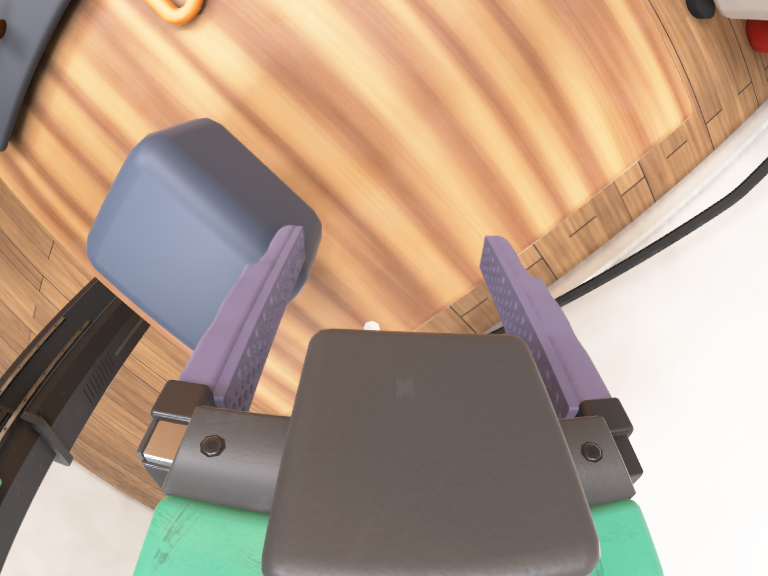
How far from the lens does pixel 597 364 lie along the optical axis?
0.930 metres

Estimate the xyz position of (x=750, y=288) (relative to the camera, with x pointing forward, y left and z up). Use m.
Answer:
(0.652, -0.966, -0.001)

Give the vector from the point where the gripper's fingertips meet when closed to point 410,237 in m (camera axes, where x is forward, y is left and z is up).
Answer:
(0.143, -0.018, 0.023)

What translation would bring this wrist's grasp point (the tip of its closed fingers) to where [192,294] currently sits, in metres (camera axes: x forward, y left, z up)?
(0.011, 0.105, -0.022)

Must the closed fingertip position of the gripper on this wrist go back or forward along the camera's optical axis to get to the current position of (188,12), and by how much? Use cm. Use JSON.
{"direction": "forward", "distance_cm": 2.8}

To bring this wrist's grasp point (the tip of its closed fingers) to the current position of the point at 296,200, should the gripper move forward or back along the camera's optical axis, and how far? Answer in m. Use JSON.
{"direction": "forward", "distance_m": 0.054}

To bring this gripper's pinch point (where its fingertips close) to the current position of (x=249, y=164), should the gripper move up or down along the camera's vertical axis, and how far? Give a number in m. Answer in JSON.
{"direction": "up", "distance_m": 0.053}

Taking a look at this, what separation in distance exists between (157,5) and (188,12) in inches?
1.18

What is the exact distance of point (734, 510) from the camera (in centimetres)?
41.3

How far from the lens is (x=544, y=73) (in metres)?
0.237

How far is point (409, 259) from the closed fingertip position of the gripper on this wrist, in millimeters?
155

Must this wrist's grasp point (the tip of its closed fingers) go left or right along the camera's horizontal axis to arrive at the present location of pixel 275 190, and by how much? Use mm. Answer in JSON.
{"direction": "left", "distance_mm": 68}

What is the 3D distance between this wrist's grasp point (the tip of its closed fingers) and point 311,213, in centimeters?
8.3

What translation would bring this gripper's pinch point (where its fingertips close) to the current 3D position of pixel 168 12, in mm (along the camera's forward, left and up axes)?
(25, 165, 186)

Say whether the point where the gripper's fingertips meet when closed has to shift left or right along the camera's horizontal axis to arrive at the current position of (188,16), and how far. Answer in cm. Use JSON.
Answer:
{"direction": "left", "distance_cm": 14.9}

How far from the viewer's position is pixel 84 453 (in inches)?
78.01

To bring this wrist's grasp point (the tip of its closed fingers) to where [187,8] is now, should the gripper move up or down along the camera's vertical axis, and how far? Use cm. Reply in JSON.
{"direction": "up", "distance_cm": 18.5}

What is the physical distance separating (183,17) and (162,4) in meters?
0.024

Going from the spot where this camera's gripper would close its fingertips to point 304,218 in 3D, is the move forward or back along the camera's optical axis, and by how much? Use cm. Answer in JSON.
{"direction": "forward", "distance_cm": 4.8}
